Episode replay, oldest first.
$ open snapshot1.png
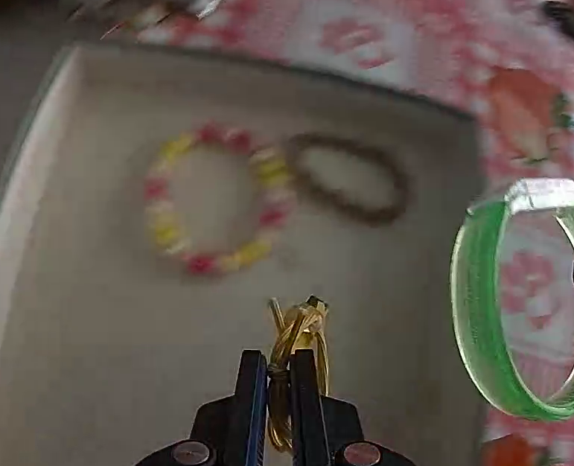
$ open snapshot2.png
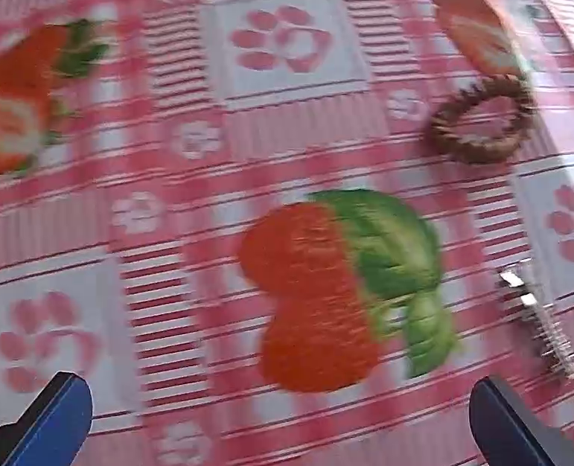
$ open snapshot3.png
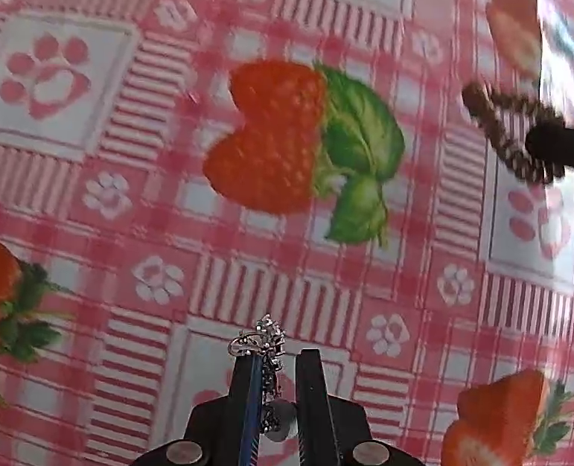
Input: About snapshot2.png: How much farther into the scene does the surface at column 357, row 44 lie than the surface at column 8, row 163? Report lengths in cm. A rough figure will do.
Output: around 3 centimeters
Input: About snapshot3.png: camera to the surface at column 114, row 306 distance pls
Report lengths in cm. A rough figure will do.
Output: around 17 centimeters
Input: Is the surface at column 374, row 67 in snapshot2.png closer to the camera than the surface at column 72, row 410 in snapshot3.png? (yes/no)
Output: no
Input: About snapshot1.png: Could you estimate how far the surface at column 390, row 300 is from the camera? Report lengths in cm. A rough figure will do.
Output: around 20 centimeters
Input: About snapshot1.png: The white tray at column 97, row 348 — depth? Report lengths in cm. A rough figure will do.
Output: around 18 centimeters
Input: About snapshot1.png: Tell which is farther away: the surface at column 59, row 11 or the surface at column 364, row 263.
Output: the surface at column 59, row 11
